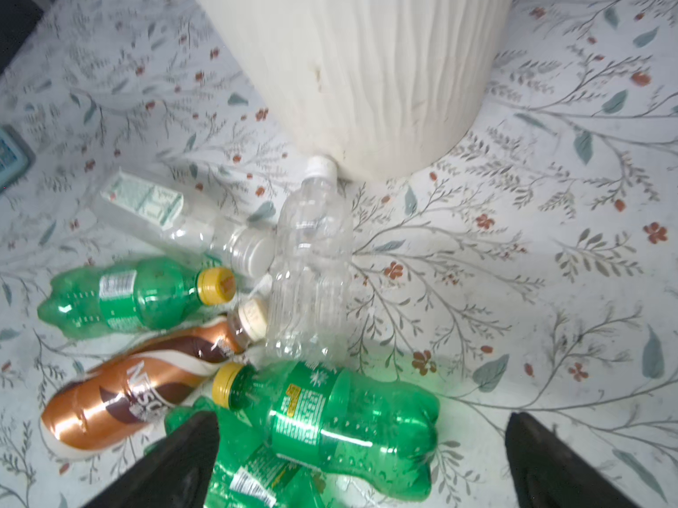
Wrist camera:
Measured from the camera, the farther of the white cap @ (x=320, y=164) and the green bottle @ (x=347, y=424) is the white cap.
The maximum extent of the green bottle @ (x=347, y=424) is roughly 0.155 m.
